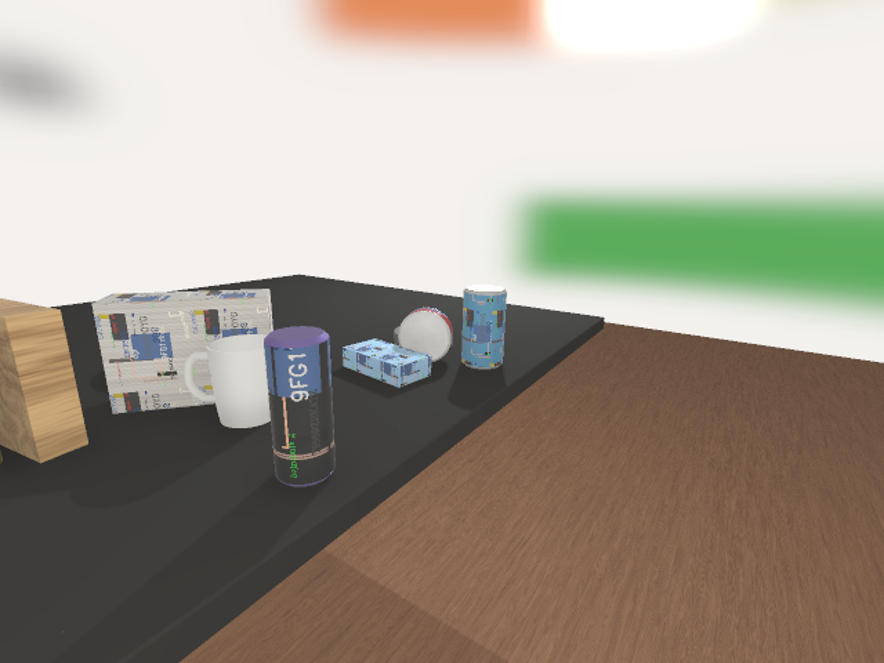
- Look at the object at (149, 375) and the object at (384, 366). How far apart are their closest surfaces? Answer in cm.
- about 10.3 centimeters
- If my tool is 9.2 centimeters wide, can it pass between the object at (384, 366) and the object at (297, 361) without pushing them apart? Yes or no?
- yes
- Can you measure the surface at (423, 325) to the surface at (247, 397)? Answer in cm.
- about 28.9 centimeters
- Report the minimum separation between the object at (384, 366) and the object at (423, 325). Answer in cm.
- about 1.0 centimeters
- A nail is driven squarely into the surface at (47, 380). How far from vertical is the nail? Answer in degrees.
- about 90 degrees
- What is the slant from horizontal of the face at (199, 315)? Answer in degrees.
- about 90 degrees
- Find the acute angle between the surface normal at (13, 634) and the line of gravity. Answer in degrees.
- about 0 degrees
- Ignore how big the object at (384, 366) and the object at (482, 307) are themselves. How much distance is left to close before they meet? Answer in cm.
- about 6.6 centimeters
